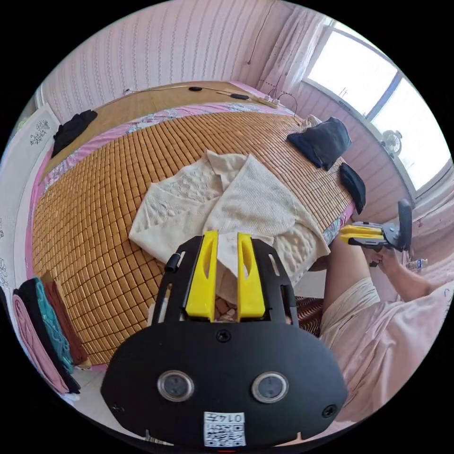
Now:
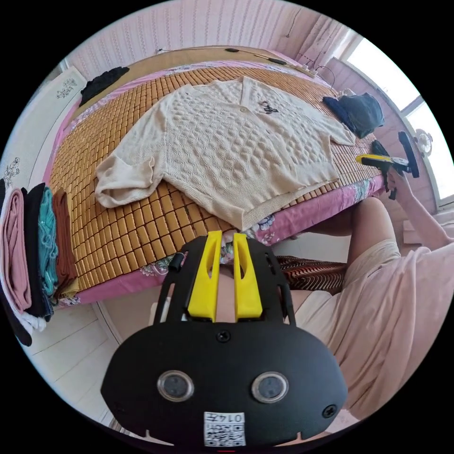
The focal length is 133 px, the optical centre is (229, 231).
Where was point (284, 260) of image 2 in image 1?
hidden
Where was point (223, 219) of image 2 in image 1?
hidden
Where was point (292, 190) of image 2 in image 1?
hidden
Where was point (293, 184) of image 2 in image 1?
hidden
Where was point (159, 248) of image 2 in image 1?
hidden
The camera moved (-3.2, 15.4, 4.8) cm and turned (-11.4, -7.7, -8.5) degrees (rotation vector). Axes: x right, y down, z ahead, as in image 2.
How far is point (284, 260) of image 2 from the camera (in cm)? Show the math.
Same point in image 1: hidden, so can't triangulate
Estimated depth ~ 53.2 cm
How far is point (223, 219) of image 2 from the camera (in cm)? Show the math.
Same point in image 1: hidden, so can't triangulate
Estimated depth ~ 26.3 cm
